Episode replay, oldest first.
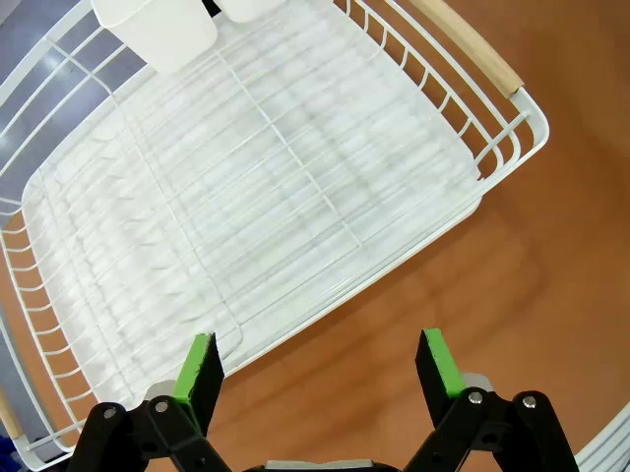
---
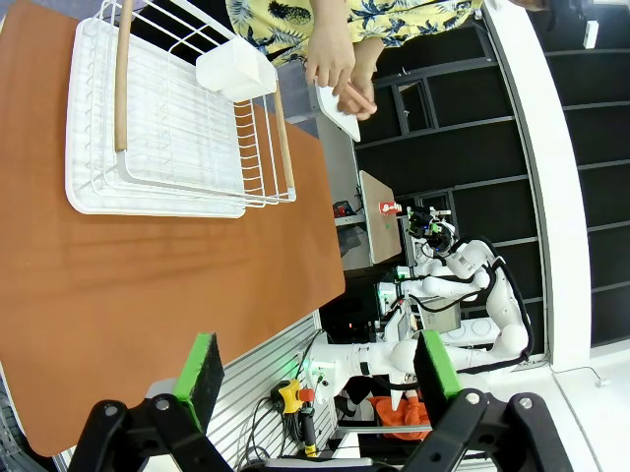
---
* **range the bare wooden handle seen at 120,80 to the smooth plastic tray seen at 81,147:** 0.139 m
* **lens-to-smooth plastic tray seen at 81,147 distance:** 0.397 m
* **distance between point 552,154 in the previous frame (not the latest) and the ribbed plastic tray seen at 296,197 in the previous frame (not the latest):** 0.241 m
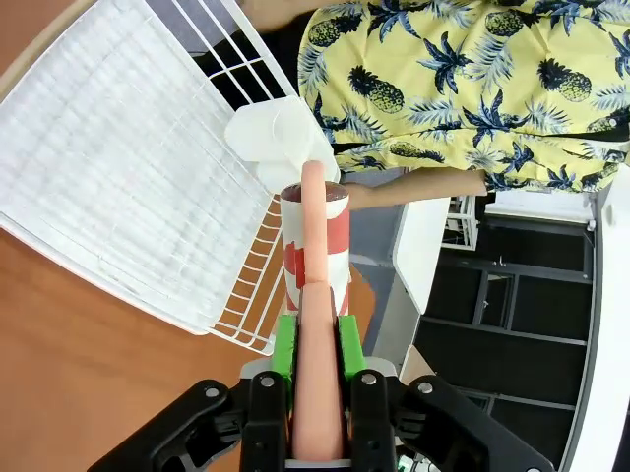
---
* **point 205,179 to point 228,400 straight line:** 0.436 m
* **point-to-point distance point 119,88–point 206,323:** 0.354 m
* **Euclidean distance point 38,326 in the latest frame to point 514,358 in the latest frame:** 4.902 m
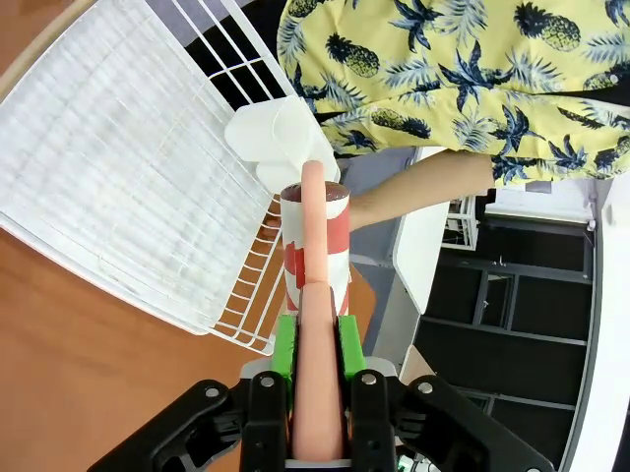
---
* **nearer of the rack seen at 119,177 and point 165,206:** the rack seen at 119,177
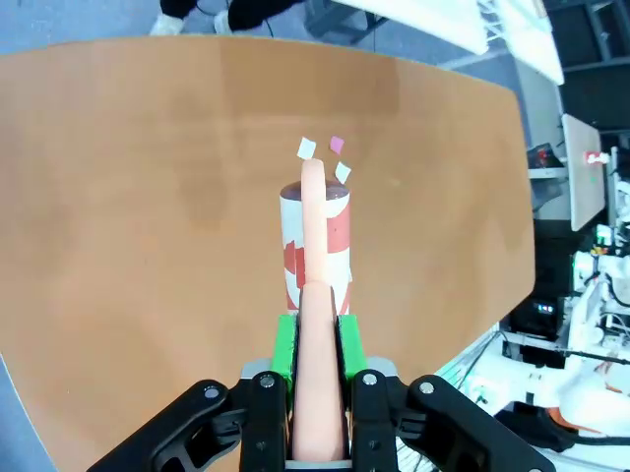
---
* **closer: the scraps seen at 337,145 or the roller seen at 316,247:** the roller
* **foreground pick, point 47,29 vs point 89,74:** point 89,74
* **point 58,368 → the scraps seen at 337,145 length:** 0.439 m
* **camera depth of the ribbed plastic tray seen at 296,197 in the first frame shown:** 0.296 m
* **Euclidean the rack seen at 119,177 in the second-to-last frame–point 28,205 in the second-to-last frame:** 0.120 m
